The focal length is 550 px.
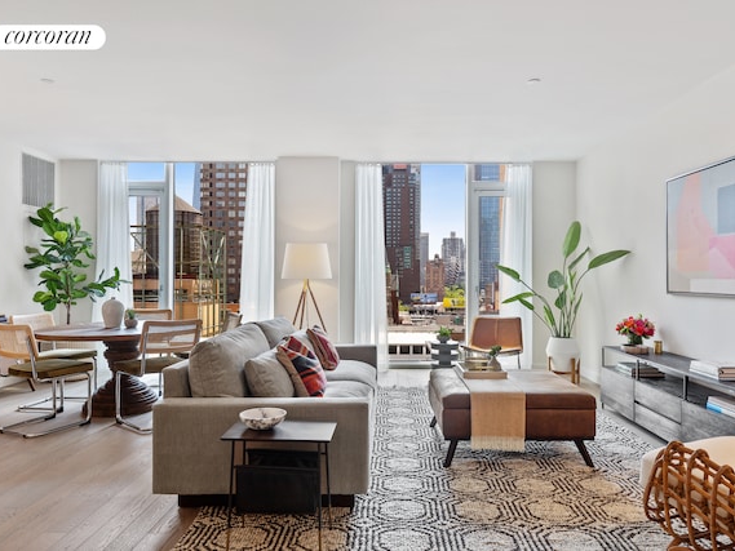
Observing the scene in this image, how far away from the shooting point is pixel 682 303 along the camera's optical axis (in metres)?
4.28

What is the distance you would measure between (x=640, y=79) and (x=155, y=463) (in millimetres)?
3997

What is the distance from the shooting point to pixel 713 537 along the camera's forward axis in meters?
1.66

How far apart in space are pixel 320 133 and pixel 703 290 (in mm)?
3645

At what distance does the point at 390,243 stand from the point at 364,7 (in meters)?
4.27

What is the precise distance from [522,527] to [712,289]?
2.42m

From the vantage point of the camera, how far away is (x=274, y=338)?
398 cm

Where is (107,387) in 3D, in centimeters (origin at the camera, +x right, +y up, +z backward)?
(-221, -96, -475)

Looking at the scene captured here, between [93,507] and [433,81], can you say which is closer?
[93,507]

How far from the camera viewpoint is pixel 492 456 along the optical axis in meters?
3.52

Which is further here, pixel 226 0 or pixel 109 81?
pixel 109 81

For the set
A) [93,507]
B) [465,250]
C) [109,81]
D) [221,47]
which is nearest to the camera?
[93,507]

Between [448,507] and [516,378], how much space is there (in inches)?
53.0

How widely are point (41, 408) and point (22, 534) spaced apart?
2627 millimetres

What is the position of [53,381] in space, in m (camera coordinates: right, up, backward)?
(-2.38, -0.81, -4.25)

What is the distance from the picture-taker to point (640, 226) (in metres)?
5.04

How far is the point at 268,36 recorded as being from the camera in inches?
132

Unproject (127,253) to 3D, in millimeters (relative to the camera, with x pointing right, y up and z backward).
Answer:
(-3012, 275, -7000)

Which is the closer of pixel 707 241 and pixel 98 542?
pixel 98 542

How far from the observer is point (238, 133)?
5.59 metres

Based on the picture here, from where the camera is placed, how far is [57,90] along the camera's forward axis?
14.3 ft

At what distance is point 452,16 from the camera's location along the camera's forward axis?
3.05 meters

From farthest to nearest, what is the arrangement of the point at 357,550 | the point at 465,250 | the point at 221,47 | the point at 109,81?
the point at 465,250 → the point at 109,81 → the point at 221,47 → the point at 357,550
